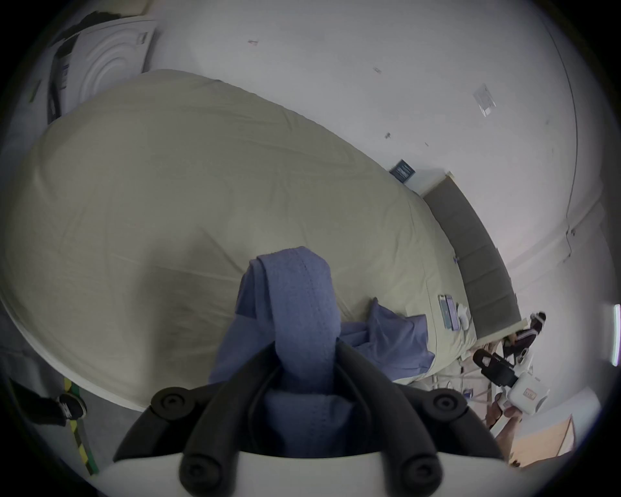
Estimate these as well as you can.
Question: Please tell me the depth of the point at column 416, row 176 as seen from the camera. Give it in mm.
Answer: 1260 mm

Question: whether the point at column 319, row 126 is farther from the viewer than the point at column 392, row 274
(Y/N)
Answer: Y

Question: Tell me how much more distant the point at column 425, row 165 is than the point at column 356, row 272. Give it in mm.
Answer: 771 mm

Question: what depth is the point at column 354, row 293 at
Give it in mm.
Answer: 359 mm

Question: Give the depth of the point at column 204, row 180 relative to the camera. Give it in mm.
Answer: 293 mm

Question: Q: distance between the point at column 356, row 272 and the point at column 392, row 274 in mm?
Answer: 146 mm

